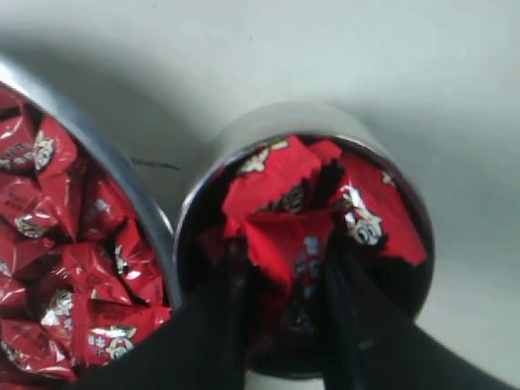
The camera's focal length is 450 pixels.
Prompt: What forward distance along the gripper's pointing direction separates the fingertips from the red candy seen at column 59, row 166? No need to be exact.
Response: Around 4 centimetres.

Prompt: Say the move that gets the fingers lined up with the red candy seen at column 59, row 166. No need to be exact.
Response: Left: 8 centimetres, up: 1 centimetre.

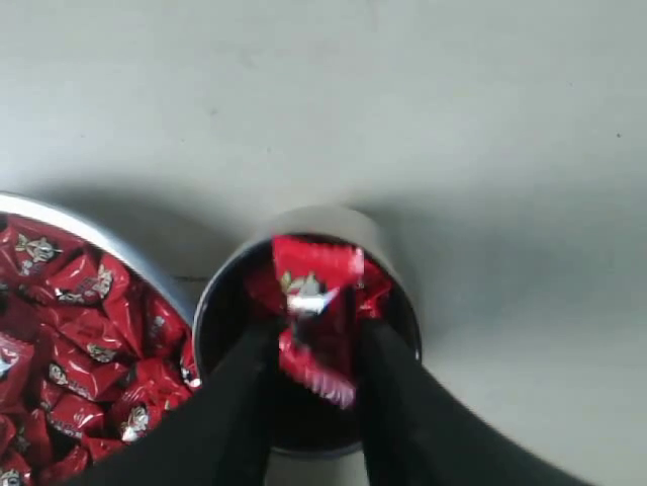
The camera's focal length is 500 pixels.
Prompt: What forward distance along the gripper's pointing direction separates the fingertips from the steel bowl seen at column 313, row 429? No need to be exact.
Response: Around 2 centimetres.

Prompt: Say the move that gets the fingers lined up with the steel bowl seen at column 313, row 429. No need to be exact.
Response: Left: 0 centimetres, down: 4 centimetres.

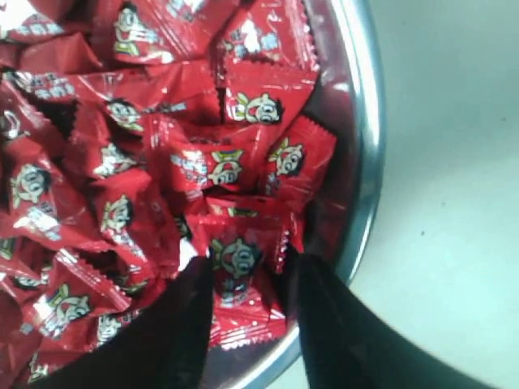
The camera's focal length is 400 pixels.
Prompt: What forward distance along the gripper's pointing direction separates the fingertips from the red candy seen at column 300, row 157? No need to be exact.
Response: Around 3 centimetres.

Prompt: Say the move that gets the fingers lined up with the steel bowl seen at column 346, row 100. No need to be exact.
Response: Right: 3 centimetres, up: 5 centimetres.

